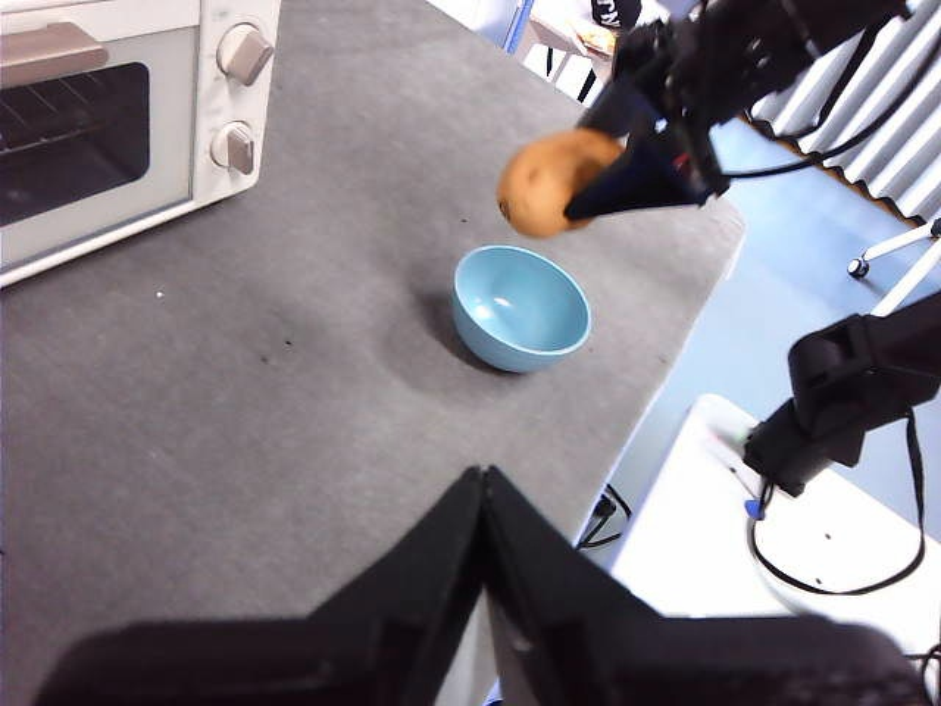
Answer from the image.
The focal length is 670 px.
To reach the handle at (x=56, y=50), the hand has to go left.
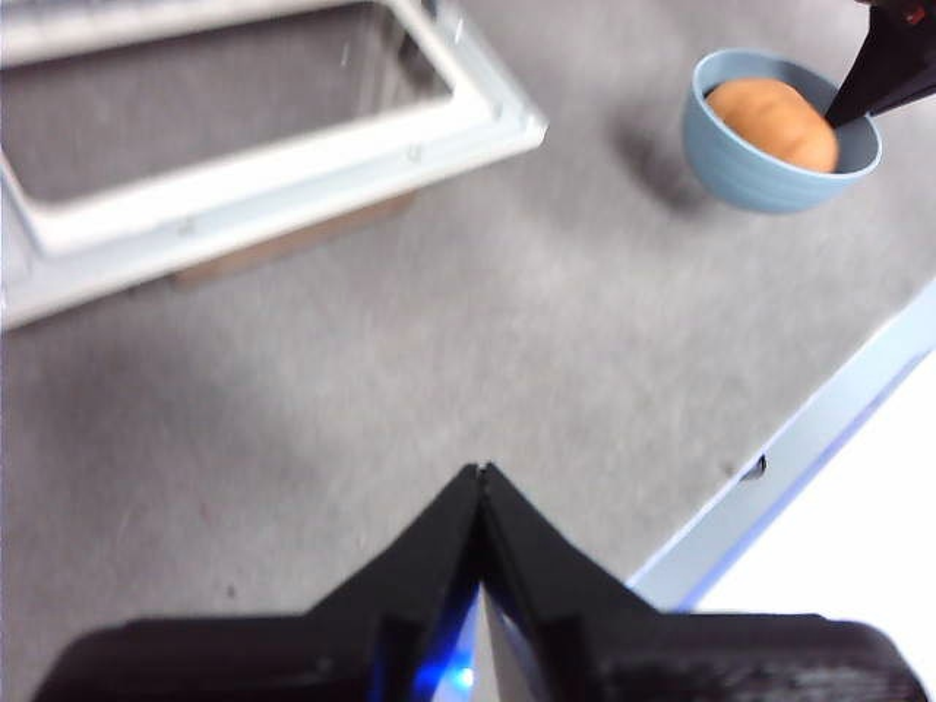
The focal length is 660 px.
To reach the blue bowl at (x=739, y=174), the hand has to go right.
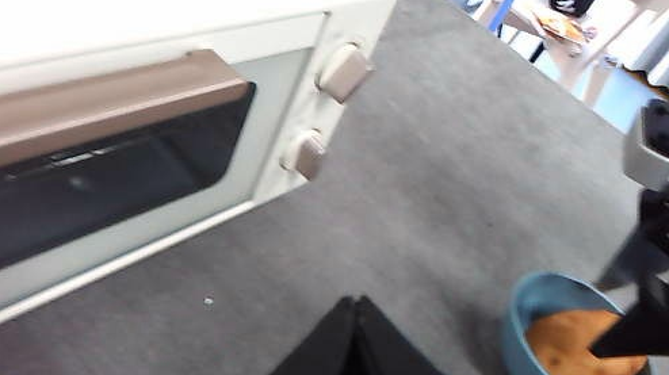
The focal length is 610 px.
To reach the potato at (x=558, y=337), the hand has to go right.
